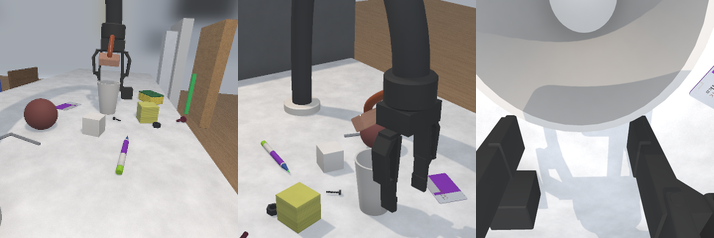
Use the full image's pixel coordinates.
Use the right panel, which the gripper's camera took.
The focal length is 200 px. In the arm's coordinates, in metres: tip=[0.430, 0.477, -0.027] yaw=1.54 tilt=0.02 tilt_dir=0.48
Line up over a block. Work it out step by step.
Block: pixel (518, 203)
Where the gripper would land: (578, 88)
Offset right in the image ≈ -0.061 m
Offset up in the image ≈ -0.100 m
Image right, in the arm's axes = (cos(yaw), sin(yaw)) = (cos(1.54), sin(1.54)) = (0.031, 1.000)
Image up, in the arm's axes = (-sin(yaw), cos(yaw)) = (-1.000, 0.031)
Move = offset right × image right + offset up × image up = -0.061 × (0.031, 1.000) + (-0.100) × (-1.000, 0.031) = (0.098, -0.064) m
Target = tip + move = (0.430, 0.477) + (0.098, -0.064) = (0.528, 0.413) m
Length of the move = √(0.098² + (-0.064)²) = 0.117 m
Lined up to begin with (within 0.02 m)? 0.117 ≥ 0.02, so no
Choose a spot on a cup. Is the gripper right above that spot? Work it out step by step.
Cup: pixel (587, 57)
Where the gripper would land: (578, 88)
Offset right in the image ≈ 0.009 m
Offset up in the image ≈ 0.040 m
Image right, in the arm's axes = (cos(yaw), sin(yaw)) = (cos(1.54), sin(1.54)) = (0.031, 1.000)
Image up, in the arm's axes = (-sin(yaw), cos(yaw)) = (-1.000, 0.031)
Move = offset right × image right + offset up × image up = 0.009 × (0.031, 1.000) + 0.040 × (-1.000, 0.031) = (-0.040, 0.010) m
Target = tip + move = (0.430, 0.477) + (-0.040, 0.010) = (0.390, 0.487) m
Length of the move = √((-0.040)² + 0.010²) = 0.041 m
Lined up (within 0.02 m)? 0.041 ≥ 0.02, so no
